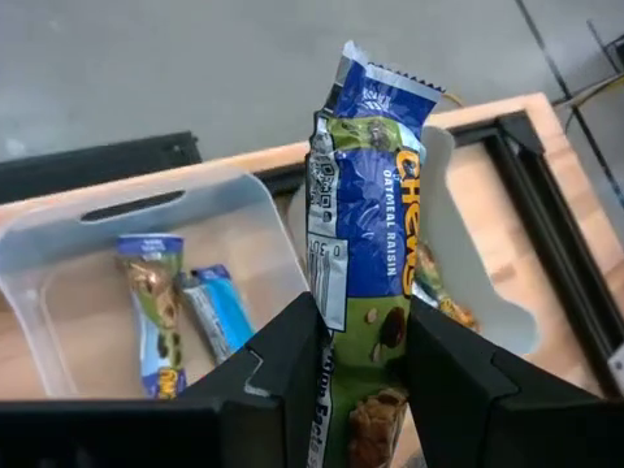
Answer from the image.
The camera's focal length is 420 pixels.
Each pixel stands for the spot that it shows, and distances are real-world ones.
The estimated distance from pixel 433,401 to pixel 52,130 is 124.3 cm.
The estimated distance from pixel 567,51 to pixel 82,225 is 296.0 cm.
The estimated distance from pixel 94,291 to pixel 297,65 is 140.2 cm.
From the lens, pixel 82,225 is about 23.1 cm away.
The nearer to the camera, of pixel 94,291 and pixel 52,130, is pixel 94,291.
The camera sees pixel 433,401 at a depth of 7.8 cm.
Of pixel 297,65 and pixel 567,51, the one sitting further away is pixel 567,51.
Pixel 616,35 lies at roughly 272.8 cm from the camera.
